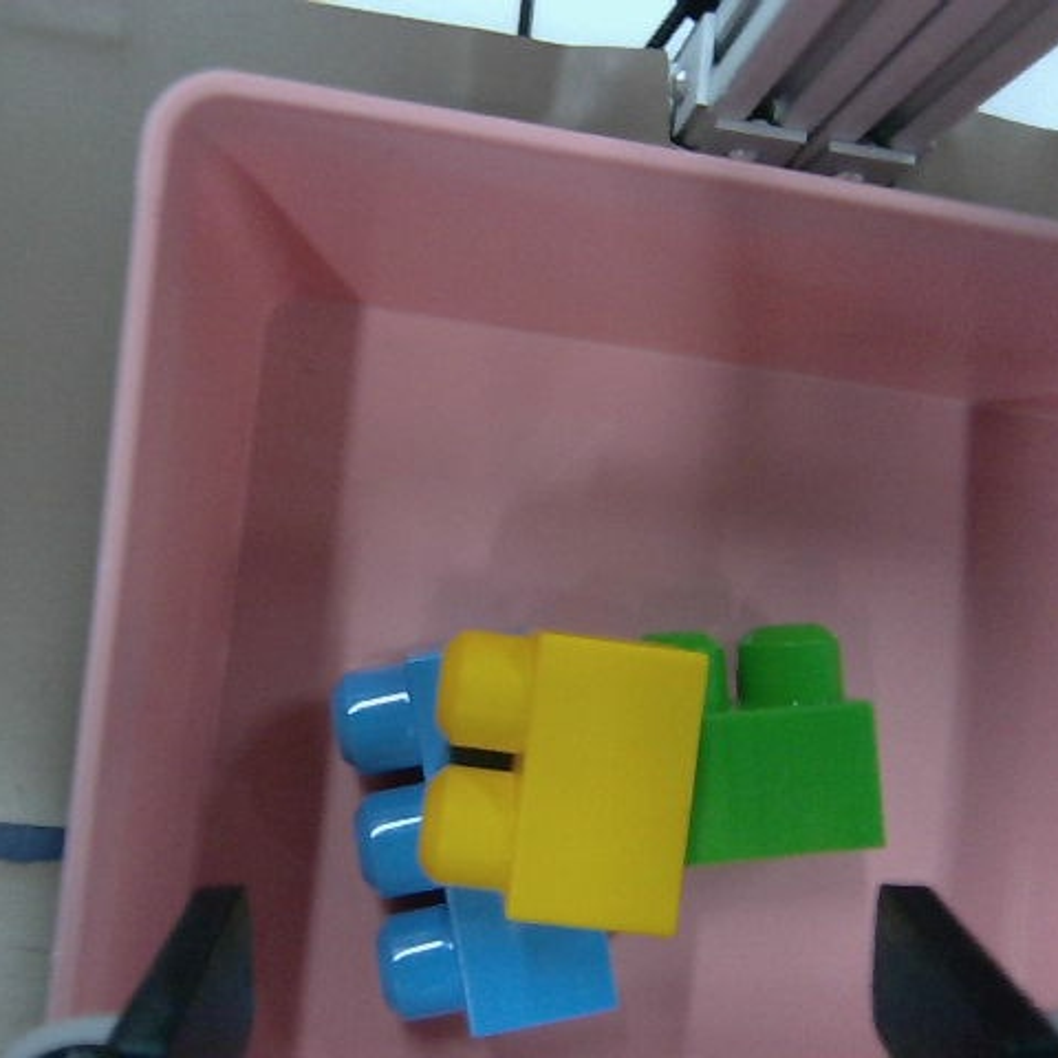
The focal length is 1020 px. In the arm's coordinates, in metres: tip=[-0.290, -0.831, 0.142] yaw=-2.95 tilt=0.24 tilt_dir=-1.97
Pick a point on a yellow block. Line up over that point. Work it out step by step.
Yellow block: at (580, 832)
Spot straight below the gripper: (506, 811)
Error right in the picture ≈ 0.016 m
Error up in the picture ≈ -0.004 m
Picture right, in the arm's axes = (cos(yaw), sin(yaw)) = (cos(-2.95), sin(-2.95)) = (-0.982, -0.190)
Picture up, in the arm's axes = (-sin(yaw), cos(yaw)) = (0.190, -0.982)
Move = error right × picture right + error up × picture up = 0.016 × (-0.982, -0.190) + (-0.004) × (0.190, -0.982) = (-0.016, 0.001) m
New position = tip + move = (-0.290, -0.831) + (-0.016, 0.001) = (-0.306, -0.830) m
Distance to move = √((-0.016)² + 0.001²) = 0.016 m
Lined up before the move (within 0.02 m)? 0.016 < 0.02, so yes
